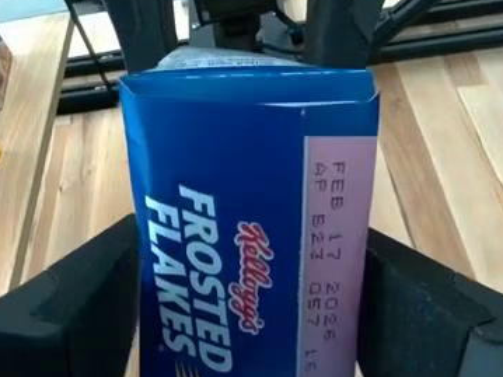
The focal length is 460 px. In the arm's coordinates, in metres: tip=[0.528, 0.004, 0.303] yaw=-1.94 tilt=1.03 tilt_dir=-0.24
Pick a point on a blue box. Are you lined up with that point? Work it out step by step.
Blue box: at (247, 237)
Going straight down, the gripper lands at: (242, 236)
Offset right in the picture ≈ 0.004 m
Offset up in the picture ≈ -0.015 m
Picture right, in the arm's axes = (cos(yaw), sin(yaw)) = (cos(-1.94), sin(-1.94)) = (-0.361, -0.933)
Picture up, in the arm's axes = (-sin(yaw), cos(yaw)) = (0.933, -0.361)
Move = offset right × picture right + offset up × picture up = 0.004 × (-0.361, -0.933) + (-0.015) × (0.933, -0.361) = (-0.015, 0.002) m
Goal = tip + move = (0.528, 0.004) + (-0.015, 0.002) = (0.513, 0.006) m
Length of the move = √((-0.015)² + 0.002²) = 0.015 m
Lined up (within 0.02 m)? 0.015 < 0.02, so yes
